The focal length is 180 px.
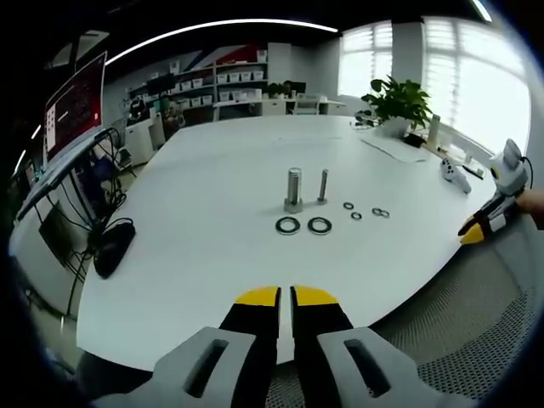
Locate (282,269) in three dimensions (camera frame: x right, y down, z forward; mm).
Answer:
(0, 75, 204)

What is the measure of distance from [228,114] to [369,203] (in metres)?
3.708

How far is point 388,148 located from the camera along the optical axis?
23.56 inches

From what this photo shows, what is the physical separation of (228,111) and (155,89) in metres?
1.940

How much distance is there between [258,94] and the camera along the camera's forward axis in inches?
114.94

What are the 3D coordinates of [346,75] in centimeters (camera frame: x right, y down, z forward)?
(134.0, -275.5, 283.6)

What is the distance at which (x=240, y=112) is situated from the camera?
3280 mm

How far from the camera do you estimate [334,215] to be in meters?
0.281

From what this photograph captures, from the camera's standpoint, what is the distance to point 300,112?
2.826 metres

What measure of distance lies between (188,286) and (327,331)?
7.18 inches

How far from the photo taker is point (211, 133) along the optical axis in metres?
0.750

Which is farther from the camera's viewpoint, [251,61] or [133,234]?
[251,61]

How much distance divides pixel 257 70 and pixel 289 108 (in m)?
2.066

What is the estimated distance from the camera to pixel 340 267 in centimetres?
20.3

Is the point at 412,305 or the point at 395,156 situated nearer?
the point at 412,305

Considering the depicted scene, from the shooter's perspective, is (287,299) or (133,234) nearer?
(287,299)

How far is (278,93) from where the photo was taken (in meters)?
2.872
